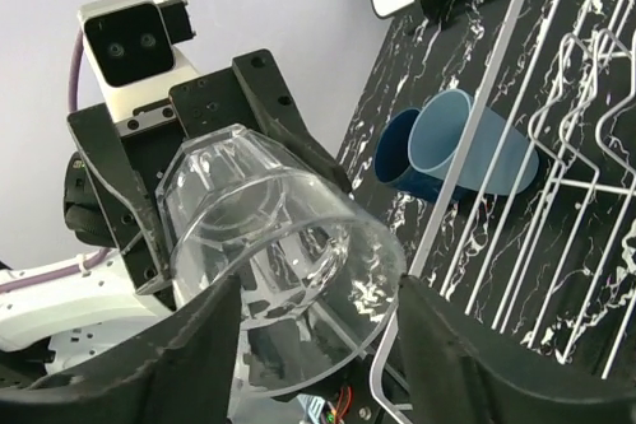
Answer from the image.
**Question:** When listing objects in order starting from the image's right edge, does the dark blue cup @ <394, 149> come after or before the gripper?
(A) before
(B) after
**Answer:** A

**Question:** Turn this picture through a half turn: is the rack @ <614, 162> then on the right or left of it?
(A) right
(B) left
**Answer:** B

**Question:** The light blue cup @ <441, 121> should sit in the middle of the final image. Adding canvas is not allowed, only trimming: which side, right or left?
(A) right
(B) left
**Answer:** B

